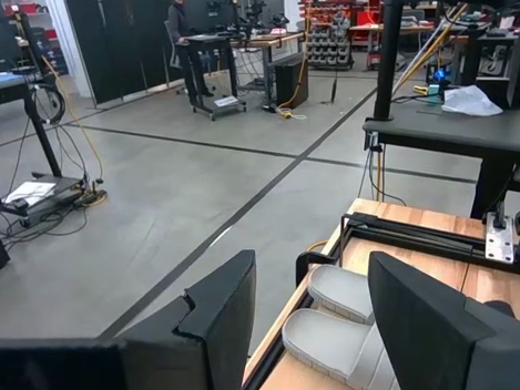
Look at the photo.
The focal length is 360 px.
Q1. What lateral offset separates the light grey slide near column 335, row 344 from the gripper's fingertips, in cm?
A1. 6.6 cm right.

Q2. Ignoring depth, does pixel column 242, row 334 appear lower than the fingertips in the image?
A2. Yes.

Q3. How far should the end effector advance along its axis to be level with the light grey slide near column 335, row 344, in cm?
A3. 31.2 cm.

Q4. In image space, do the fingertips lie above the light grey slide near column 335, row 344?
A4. Yes.

